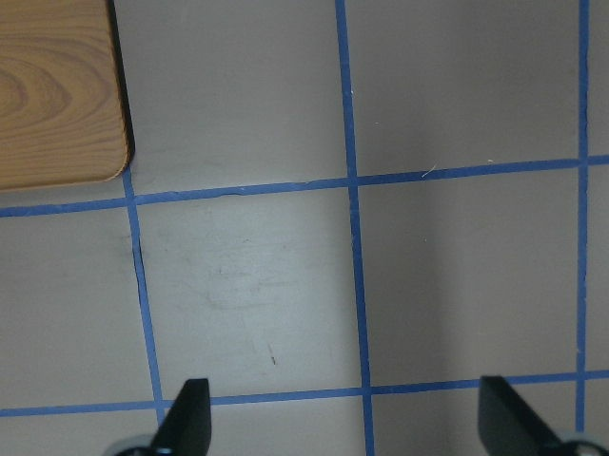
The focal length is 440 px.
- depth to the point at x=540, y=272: 18.8 in
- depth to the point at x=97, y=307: 19.5 in
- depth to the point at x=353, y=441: 20.2 in
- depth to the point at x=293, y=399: 20.0 in
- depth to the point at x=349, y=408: 19.9 in
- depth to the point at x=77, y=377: 20.1 in
